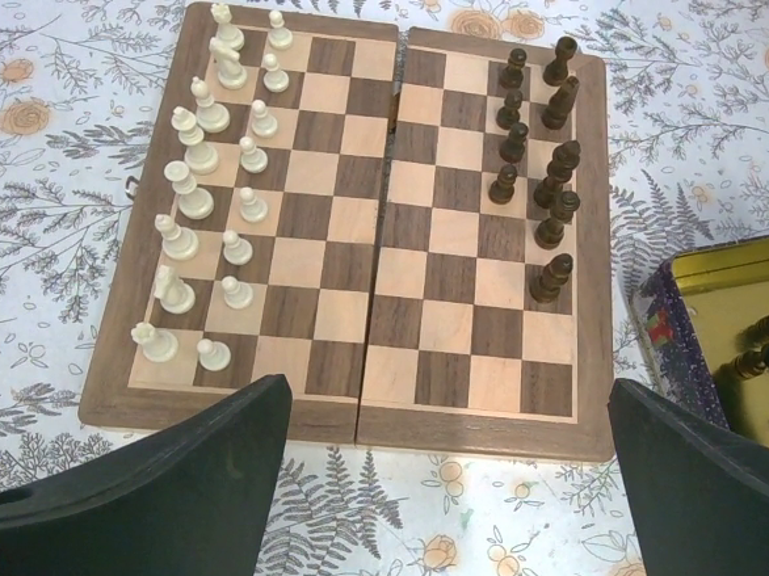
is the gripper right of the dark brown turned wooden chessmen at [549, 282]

no

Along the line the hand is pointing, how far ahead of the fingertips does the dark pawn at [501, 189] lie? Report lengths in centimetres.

~20.4 centimetres

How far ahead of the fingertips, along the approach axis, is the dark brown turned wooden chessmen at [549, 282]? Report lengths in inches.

~5.6 inches

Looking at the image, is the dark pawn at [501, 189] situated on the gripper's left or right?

right

